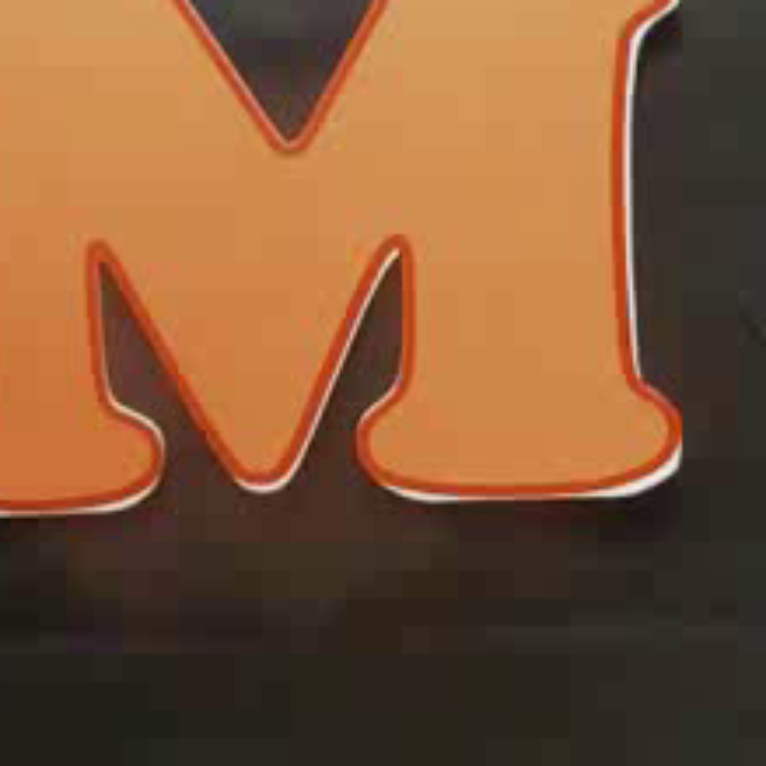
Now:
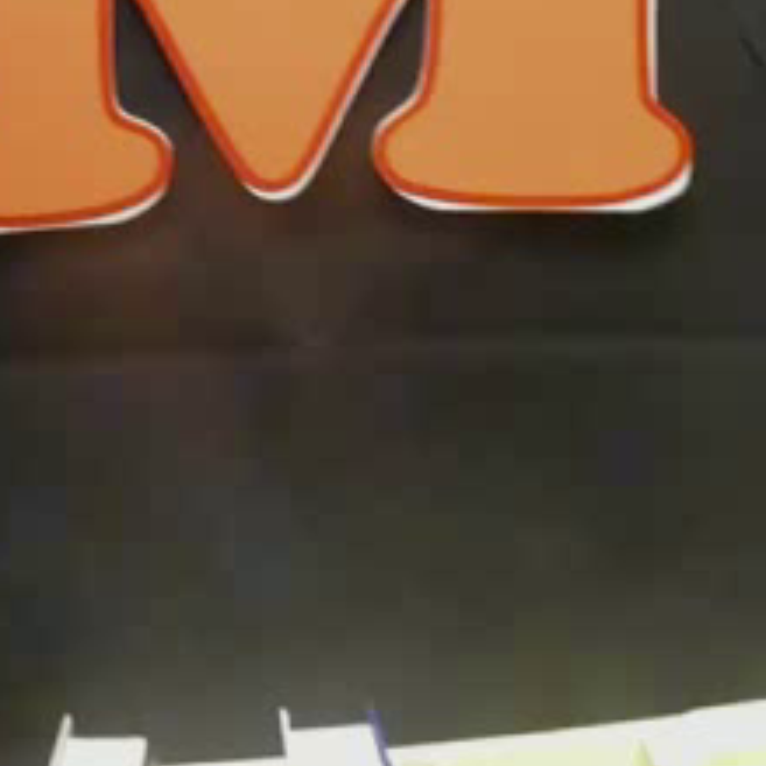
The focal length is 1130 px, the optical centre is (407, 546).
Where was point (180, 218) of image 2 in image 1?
[176, 506]
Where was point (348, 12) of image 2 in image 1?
[322, 299]
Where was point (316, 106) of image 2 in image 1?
[297, 397]
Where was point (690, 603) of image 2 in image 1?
out of view
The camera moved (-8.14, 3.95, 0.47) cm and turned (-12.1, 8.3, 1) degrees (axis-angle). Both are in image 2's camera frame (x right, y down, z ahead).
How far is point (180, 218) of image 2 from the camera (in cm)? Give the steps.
Match in image 1: (176, 506)
Lens distortion: too large to triangulate
Estimated depth ≈ 48.7 cm
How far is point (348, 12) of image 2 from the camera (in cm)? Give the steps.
Match in image 1: (322, 299)
Lens distortion: too large to triangulate
Estimated depth ≈ 43.3 cm
